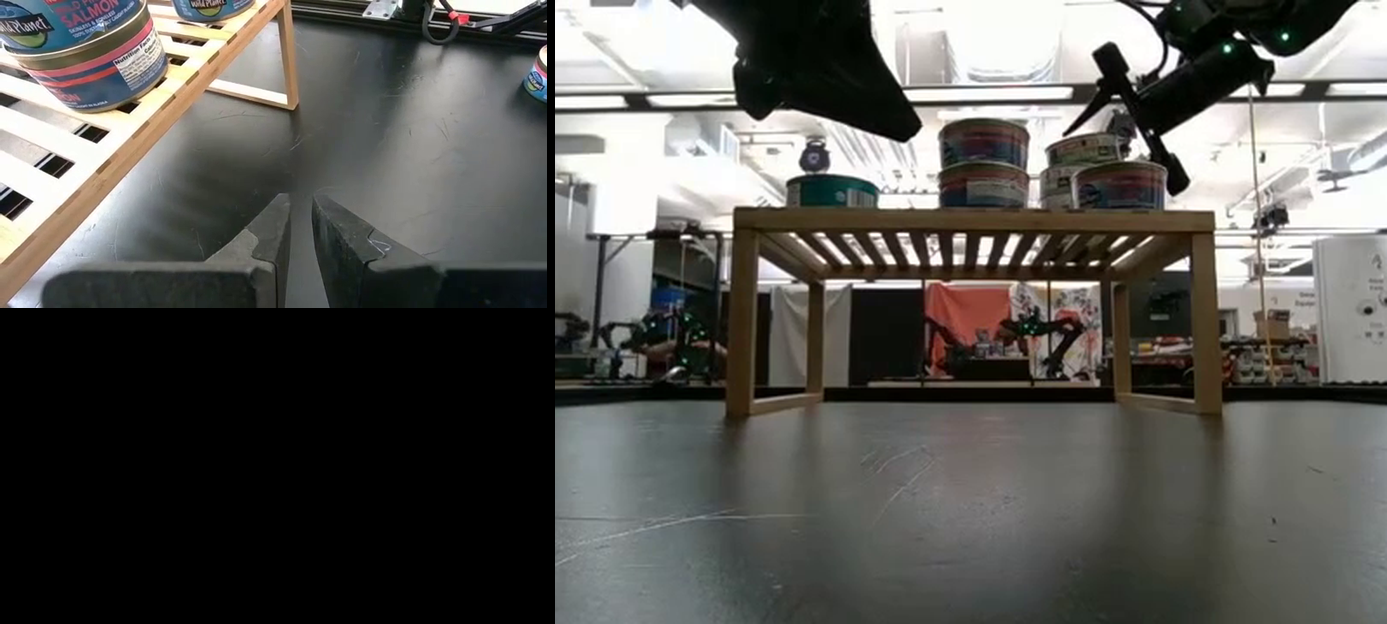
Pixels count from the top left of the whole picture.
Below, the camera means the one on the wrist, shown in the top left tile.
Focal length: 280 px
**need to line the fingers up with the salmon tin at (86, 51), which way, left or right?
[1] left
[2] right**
1

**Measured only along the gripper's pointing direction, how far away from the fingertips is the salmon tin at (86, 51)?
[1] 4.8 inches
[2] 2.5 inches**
2

